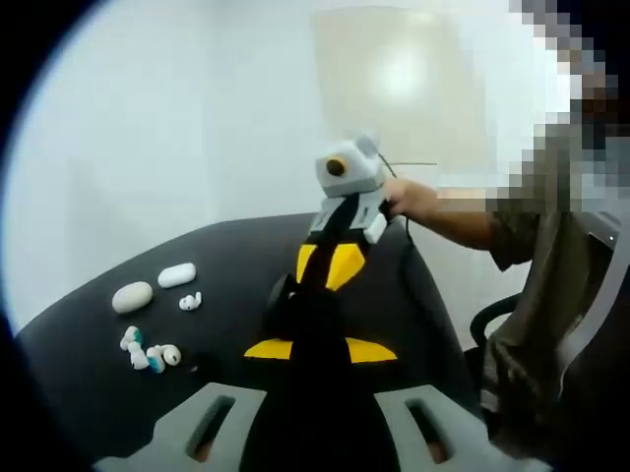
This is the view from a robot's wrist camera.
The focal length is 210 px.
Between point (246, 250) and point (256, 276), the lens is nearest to point (256, 276).
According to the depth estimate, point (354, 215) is 23 cm from the camera.
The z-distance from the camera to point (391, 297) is 18 cm.
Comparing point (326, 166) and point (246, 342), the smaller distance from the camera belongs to point (246, 342).
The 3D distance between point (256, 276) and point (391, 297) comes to 16 cm.
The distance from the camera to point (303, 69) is 57 cm.
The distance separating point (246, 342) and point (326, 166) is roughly 20 cm.
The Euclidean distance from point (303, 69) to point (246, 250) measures 69 cm.
